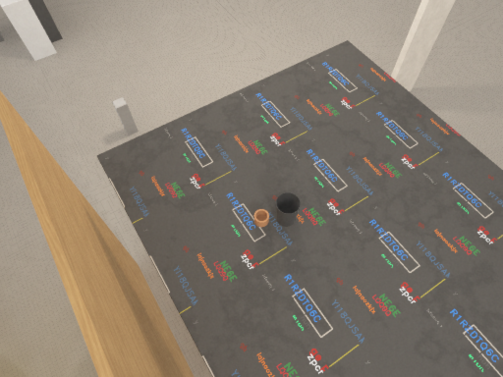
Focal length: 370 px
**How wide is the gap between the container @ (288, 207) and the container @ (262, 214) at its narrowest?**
2.0 centimetres.

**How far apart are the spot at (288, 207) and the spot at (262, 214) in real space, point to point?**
8.0 centimetres.

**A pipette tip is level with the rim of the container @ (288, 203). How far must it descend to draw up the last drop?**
8.3 centimetres.

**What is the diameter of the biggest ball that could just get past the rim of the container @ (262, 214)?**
3.4 centimetres.

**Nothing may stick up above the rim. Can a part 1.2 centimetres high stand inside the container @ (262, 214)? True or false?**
True.

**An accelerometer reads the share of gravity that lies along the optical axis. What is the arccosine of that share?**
31 deg.

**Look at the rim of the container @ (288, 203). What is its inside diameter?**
6.6 centimetres.

